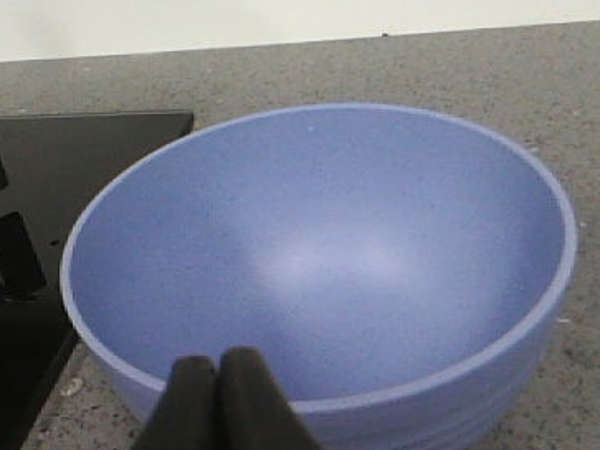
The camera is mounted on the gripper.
What's the camera's distance to the spot at pixel (169, 321)? [cm] Number only. Answer: 27.6
What's the camera's distance to the spot at pixel (395, 239)? [cm] Number only. Answer: 31.0
What's the camera's distance to the spot at pixel (156, 119)? [cm] Number only. Answer: 45.9
What's the camera's distance to the spot at pixel (70, 353)? [cm] Number only. Answer: 31.2
What's the camera's distance to the spot at pixel (128, 374)? [cm] Number only. Answer: 19.8
What's the camera's distance to the spot at pixel (286, 227)? [cm] Number only. Answer: 31.4
